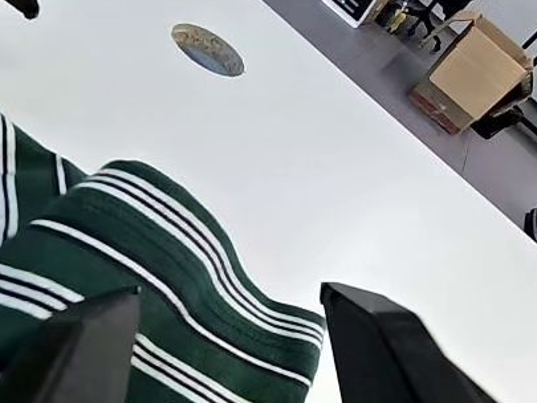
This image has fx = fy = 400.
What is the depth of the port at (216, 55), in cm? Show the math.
Physical span: about 5.5 cm
Opposite edges: (173, 29), (243, 71)
Apparent span = sqrt((243 - 173)^2 + (71 - 29)^2) = 82 px
Distance from the camera = focal length * physical span / apparent span = 400 * 5.5 / 82 = 26.8 cm
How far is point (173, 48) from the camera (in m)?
0.26
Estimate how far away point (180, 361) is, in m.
0.12
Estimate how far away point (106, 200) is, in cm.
11.8
